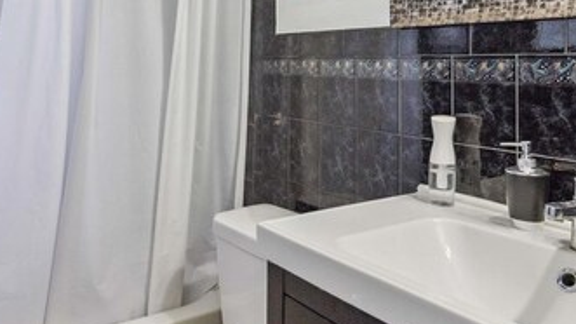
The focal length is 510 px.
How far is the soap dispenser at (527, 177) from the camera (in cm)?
98.1
